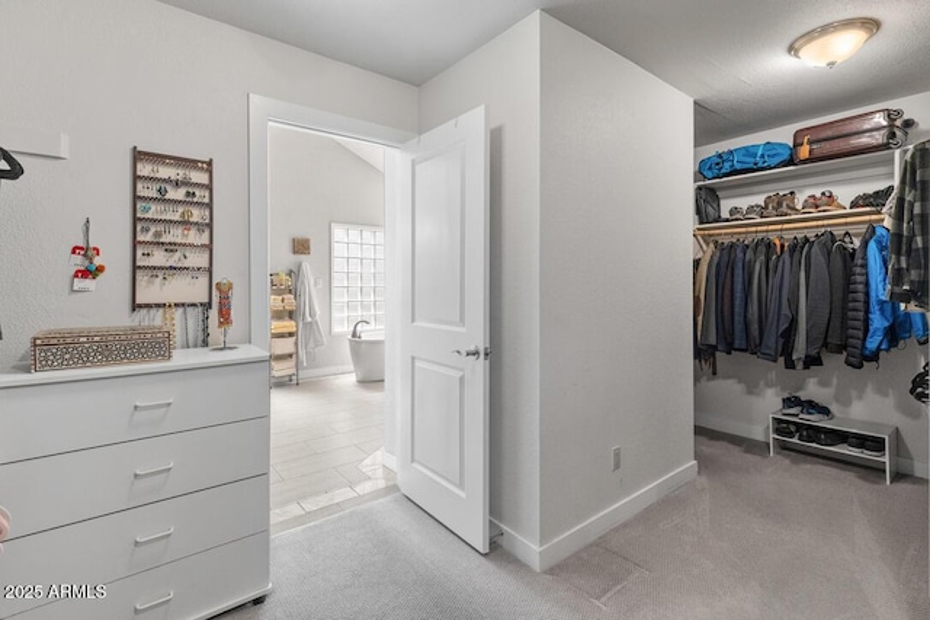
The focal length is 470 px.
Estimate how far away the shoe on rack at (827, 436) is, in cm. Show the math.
Opposite edges: (815, 435), (843, 439)
True size across the line of sight: about 19.3 cm
Size in pixels = sqrt((843 - 815)^2 + (439 - 435)^2) = 28 px
Distance from the camera = focal length * true size / size in pixels = 470 * 19.3 / 28 = 324.0 cm
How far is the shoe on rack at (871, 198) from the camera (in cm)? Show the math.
Opposite edges: (849, 204), (893, 191)
True size across the line of sight: about 29.4 cm
Size in pixels = sqrt((893 - 849)^2 + (204 - 191)^2) = 46 px
Distance from the camera = focal length * true size / size in pixels = 470 * 29.4 / 46 = 300.4 cm
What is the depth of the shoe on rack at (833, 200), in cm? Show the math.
Opposite edges: (817, 207), (845, 207)
True size across the line of sight: about 19.1 cm
Size in pixels = 845 - 817 = 28 px
Distance from the camera = focal length * true size / size in pixels = 470 * 19.1 / 28 = 320.6 cm
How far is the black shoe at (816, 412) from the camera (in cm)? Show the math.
Opposite edges: (801, 408), (833, 417)
True size across the line of sight: about 24.0 cm
Size in pixels = sqrt((833 - 801)^2 + (417 - 408)^2) = 33 px
Distance from the camera = focal length * true size / size in pixels = 470 * 24.0 / 33 = 341.8 cm
